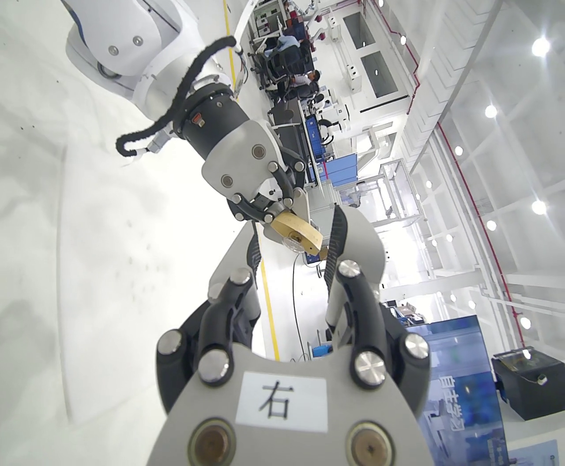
As for the spot at <449, 134> and the spot at <446, 100>, the farther away is the spot at <449, 134>.
The real-world distance between the spot at <333, 66> and the spot at <112, 257> is approximately 25.2 feet.
Of the spot at <484, 163> and the spot at <333, 66>, the one sitting further away is the spot at <333, 66>.
When the spot at <112, 257> and the spot at <490, 210> are compared by camera distance, the farther is the spot at <490, 210>.
